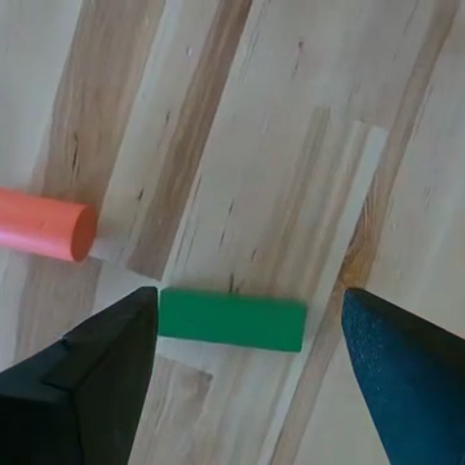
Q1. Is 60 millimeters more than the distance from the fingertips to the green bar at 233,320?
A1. no

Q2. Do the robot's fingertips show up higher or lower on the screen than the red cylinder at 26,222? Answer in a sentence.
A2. In the frame, the robot's fingertips appear lower than the red cylinder at 26,222.

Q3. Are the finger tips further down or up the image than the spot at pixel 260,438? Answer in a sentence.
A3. The finger tips are further up in the image.

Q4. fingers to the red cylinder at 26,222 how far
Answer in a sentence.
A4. The red cylinder at 26,222 lies roughly 149 millimeters from the fingertips.

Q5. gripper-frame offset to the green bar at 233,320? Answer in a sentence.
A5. Move the gripper 4 millimeters to the left, 58 millimeters down and 89 millimeters forward.

